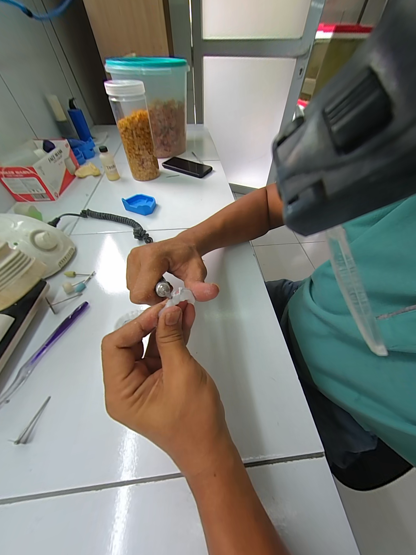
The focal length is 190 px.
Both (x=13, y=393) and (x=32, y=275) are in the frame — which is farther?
(x=13, y=393)

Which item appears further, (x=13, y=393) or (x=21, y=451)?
(x=13, y=393)

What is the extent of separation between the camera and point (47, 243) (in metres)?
0.32

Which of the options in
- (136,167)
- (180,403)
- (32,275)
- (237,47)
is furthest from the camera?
(237,47)

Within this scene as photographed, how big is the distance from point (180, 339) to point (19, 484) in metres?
0.22

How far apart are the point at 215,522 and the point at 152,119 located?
0.86 meters

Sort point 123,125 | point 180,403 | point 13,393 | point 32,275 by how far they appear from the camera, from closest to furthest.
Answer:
point 180,403 < point 32,275 < point 13,393 < point 123,125

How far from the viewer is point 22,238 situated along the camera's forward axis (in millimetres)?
306

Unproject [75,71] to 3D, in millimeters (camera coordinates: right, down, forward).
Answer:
(-584, -905, 816)

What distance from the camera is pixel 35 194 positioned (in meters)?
0.49

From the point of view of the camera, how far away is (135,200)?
0.50 metres

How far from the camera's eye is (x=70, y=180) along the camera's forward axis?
58.3 centimetres

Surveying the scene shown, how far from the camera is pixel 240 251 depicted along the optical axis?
15.56 inches

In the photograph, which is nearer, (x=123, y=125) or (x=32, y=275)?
(x=32, y=275)

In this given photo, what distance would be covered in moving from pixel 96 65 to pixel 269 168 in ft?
5.23

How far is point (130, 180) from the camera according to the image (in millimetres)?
588

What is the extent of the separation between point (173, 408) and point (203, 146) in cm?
93.3

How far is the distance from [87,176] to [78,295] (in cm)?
47.8

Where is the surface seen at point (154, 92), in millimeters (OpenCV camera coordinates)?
(-164, -566, 568)

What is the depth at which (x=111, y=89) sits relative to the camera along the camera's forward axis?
16.97 inches

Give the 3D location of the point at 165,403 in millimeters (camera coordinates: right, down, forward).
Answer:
(-32, 94, 139)

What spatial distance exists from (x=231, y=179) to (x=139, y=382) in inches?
85.22

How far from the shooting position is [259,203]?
1.179 feet
